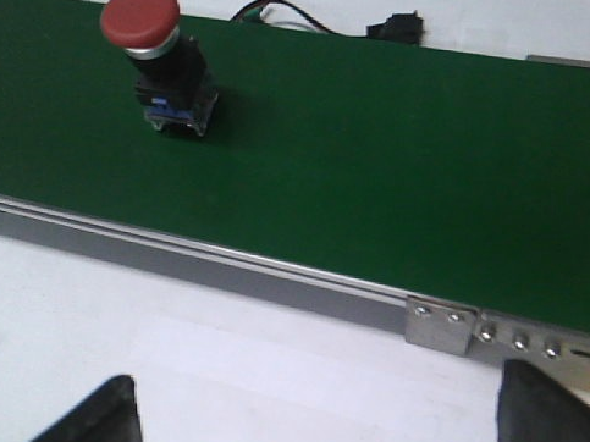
1. Current distance from fingertips to the red cap at x=141, y=16? Roughly is fine.
223 millimeters.
